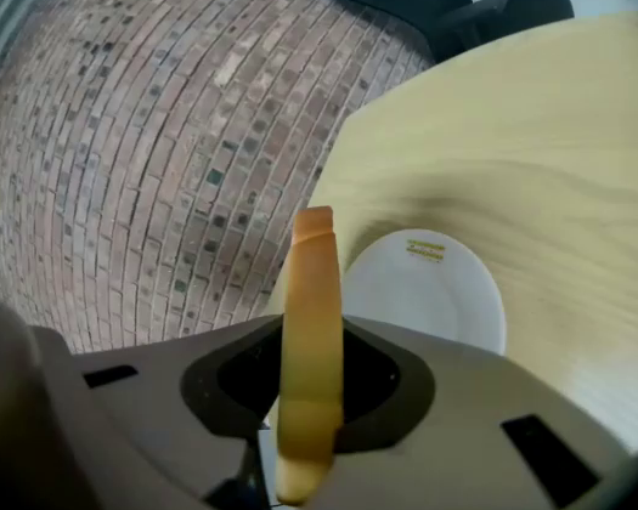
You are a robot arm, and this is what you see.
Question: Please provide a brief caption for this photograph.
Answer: Gripper above a tabletop plate

Question: Looking at this photo, what's the depth of the point at [311, 313] (centimetres)?
Answer: 8.6 cm

Question: How far from the plate at [435, 287] is the point at [311, 313] (centimetres)?
Answer: 9.4 cm

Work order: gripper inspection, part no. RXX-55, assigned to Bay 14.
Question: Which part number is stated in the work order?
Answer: RXX-55

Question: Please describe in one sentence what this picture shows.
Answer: A gripper is positioned with a long, narrow object in front of it, above a pale wooden table bearing a round plate, with a brick-patterned floor beyond.

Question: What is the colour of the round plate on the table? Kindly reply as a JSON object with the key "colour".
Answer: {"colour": "white"}

